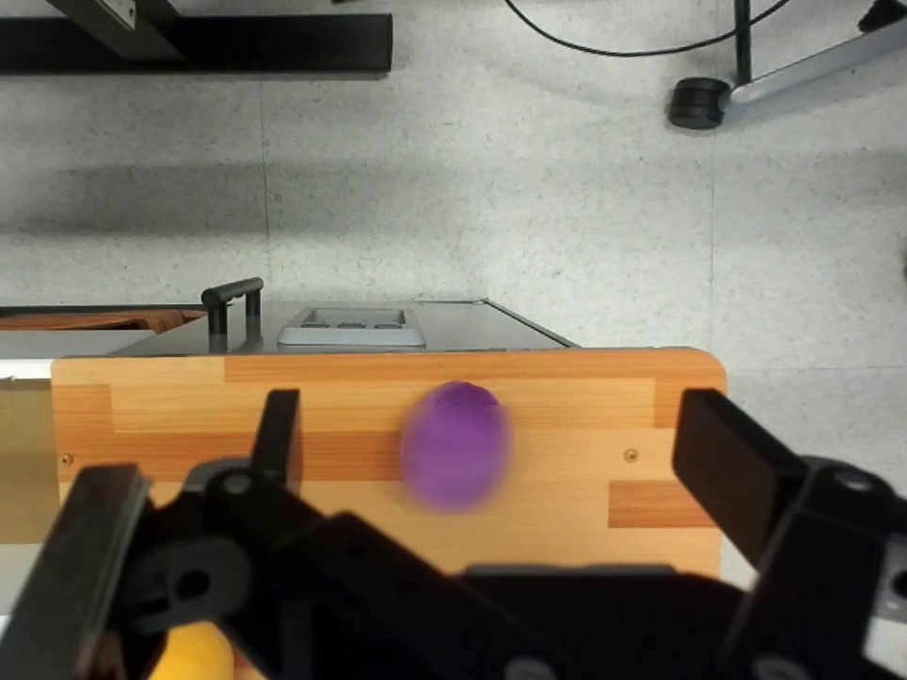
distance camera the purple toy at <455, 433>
around 39.6 cm
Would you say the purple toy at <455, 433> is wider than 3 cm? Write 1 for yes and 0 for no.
1
